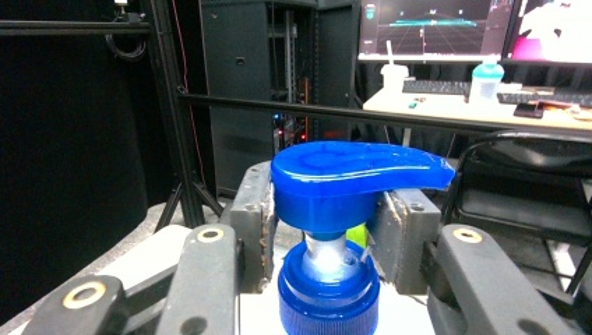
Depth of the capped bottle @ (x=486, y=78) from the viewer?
98.0 centimeters
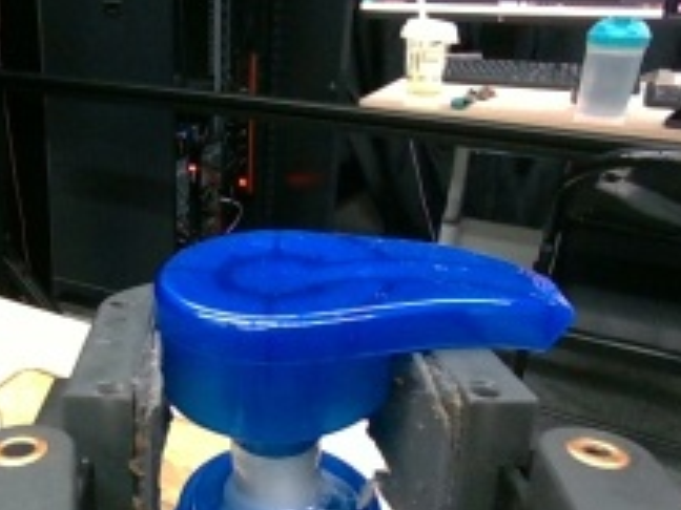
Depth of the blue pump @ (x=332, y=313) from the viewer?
8.1 centimeters
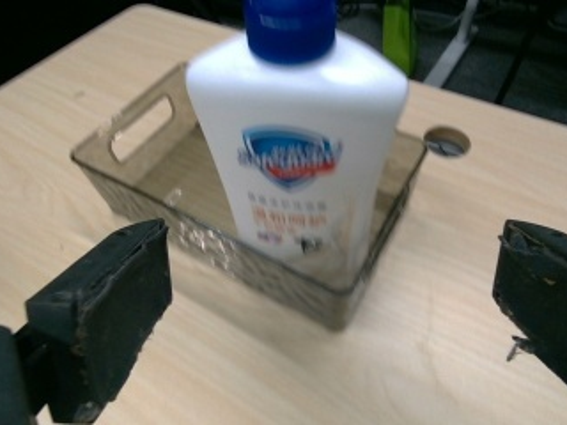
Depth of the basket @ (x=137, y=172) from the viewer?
39.8 centimeters
